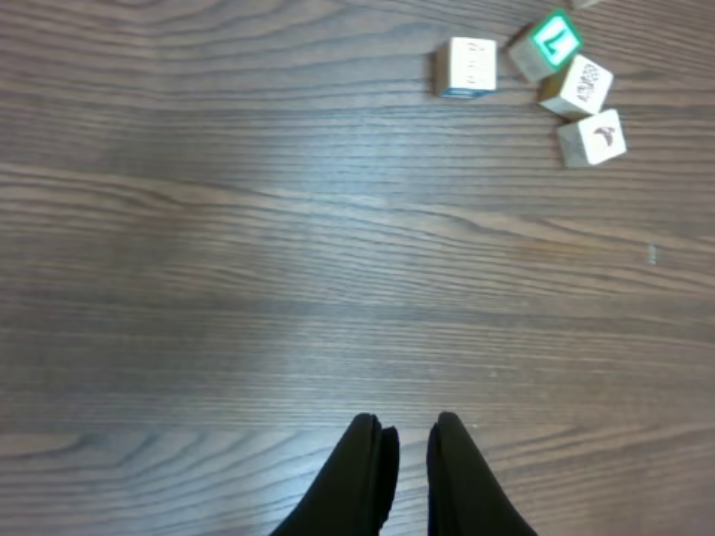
Q: is the surface at 51,515 closer than 10 in to the camera
A: No.
Q: Determine the distance from the surface at 671,49 to the surface at 653,460.
A: Looks like 13.3 in.
Q: In this picture, how far from the camera is the surface at 323,367?
A: Somewhere near 13.2 in.
Q: Tell which is farther away: the surface at 653,460 or the surface at 322,32.
A: It would be the surface at 653,460.
Q: How far is the surface at 682,151 from where the picture was taken?
A: Somewhere near 14.3 in.
Q: Would you say the surface at 671,49 lies more than 30 in from where the camera is?
A: No.
